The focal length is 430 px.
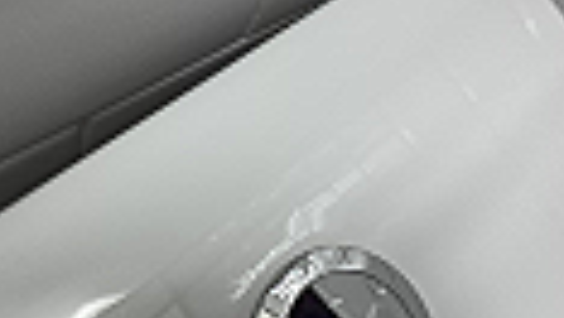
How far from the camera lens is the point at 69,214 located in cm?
11.5

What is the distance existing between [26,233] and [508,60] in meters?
0.242

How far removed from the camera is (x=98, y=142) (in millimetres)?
179

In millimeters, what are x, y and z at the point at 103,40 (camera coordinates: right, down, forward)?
(-53, -35, 127)

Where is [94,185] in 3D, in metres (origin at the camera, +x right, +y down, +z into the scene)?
(-0.054, 0.008, 0.119)

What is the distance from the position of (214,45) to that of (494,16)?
0.153 metres

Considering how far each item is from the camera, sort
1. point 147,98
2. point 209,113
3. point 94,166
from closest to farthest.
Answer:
point 94,166 → point 209,113 → point 147,98

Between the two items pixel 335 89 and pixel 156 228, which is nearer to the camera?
pixel 156 228

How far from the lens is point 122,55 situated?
141 mm

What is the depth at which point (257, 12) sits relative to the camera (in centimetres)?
19.0

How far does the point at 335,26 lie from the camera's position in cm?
18.8

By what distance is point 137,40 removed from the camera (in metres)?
0.140

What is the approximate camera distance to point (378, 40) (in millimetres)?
199

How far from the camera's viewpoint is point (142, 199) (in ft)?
0.421

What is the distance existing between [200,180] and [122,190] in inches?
1.02

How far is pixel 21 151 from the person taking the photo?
0.468 ft

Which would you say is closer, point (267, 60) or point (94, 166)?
point (94, 166)

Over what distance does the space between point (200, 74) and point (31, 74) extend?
9.3cm

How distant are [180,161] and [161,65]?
4.9 cm

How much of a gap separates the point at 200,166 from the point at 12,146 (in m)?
0.062

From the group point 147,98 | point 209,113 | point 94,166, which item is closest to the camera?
point 94,166

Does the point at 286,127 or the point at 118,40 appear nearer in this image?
the point at 118,40

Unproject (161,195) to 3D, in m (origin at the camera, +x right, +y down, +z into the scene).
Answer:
(-0.038, 0.011, 0.132)
